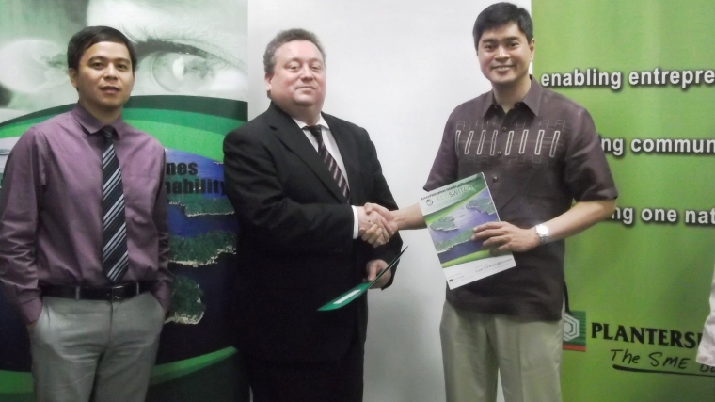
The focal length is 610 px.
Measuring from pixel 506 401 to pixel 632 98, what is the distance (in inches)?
49.0

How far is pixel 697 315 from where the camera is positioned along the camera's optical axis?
7.50 feet

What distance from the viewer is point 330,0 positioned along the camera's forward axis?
2.84 metres

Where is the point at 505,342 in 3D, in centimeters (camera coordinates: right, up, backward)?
(51, -49, -207)

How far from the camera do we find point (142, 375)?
216cm

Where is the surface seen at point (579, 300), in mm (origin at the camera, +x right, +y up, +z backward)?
(899, -405, -2426)

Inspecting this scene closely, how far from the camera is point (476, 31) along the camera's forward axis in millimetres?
2114

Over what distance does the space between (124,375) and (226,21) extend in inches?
52.7

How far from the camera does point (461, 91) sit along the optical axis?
2.79m

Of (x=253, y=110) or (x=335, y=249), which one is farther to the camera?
(x=253, y=110)

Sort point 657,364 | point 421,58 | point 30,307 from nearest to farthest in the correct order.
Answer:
point 30,307 < point 657,364 < point 421,58

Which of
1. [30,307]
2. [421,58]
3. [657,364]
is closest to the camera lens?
[30,307]

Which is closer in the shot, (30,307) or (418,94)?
(30,307)

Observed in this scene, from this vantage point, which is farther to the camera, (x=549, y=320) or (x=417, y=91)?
(x=417, y=91)

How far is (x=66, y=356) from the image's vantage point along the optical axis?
2.01 m

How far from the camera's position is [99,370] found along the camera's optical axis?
2.11 metres

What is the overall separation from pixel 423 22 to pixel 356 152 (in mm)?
867

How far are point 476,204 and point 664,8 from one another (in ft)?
3.62

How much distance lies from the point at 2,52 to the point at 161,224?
0.83 m

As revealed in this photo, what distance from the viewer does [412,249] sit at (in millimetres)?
2883

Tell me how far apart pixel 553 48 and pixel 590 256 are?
2.77ft

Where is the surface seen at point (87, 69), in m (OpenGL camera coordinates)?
(-0.90, 0.44, -2.10)

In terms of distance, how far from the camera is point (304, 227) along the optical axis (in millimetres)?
2008
